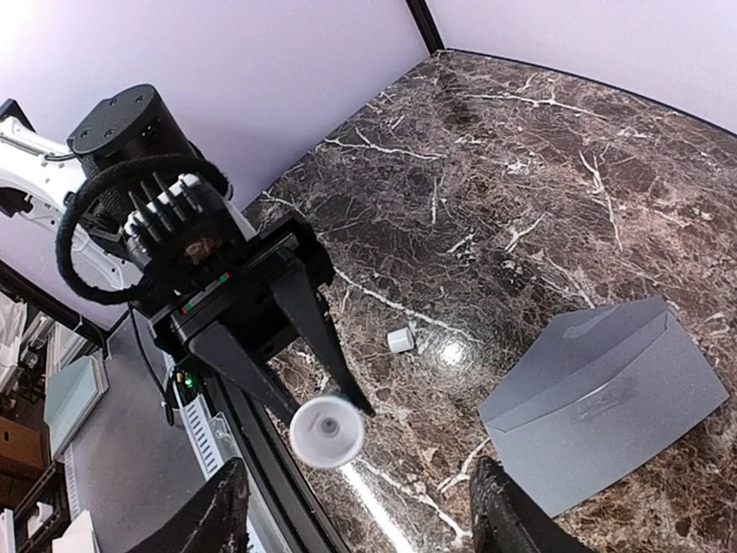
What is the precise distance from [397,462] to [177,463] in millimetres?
326

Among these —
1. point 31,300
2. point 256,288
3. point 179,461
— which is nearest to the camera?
point 256,288

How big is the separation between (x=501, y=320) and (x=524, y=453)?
141 millimetres

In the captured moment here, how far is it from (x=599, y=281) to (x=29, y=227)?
89.9 centimetres

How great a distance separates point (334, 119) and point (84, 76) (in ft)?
1.693

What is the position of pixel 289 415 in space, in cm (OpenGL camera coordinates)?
(-3.0, -6.0, -16.3)

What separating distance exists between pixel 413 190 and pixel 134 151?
43.7 cm

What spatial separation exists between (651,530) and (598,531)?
1.92 inches

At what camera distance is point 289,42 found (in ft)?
2.189

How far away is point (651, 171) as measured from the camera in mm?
393

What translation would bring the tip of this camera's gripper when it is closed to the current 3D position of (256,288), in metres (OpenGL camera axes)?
(-0.049, 0.047, -0.090)

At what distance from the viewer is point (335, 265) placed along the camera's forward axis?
1.809ft

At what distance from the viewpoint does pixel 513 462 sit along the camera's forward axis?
31.1 cm

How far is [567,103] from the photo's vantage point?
52.0cm

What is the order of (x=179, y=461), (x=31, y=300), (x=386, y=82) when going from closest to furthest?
1. (x=179, y=461)
2. (x=31, y=300)
3. (x=386, y=82)

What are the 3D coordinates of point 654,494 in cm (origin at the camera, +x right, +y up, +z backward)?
(25.2, -18.4, -23.4)

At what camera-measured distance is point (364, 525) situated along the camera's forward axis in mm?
337

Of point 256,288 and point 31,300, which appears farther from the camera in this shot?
point 31,300

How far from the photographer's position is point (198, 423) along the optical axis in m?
0.500

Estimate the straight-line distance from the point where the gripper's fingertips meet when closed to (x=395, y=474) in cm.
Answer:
30.1

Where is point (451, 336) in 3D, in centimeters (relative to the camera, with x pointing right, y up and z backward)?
(10.1, -6.4, -41.2)

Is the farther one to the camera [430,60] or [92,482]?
[430,60]

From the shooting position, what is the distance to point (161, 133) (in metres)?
0.185

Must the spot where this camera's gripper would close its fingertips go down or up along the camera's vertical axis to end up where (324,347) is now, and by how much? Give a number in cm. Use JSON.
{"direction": "up", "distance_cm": 2.1}

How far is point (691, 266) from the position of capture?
0.315 metres

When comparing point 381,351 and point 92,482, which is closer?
point 381,351

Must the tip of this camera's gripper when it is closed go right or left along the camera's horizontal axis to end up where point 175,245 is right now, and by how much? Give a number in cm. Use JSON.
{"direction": "left", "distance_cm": 5.9}
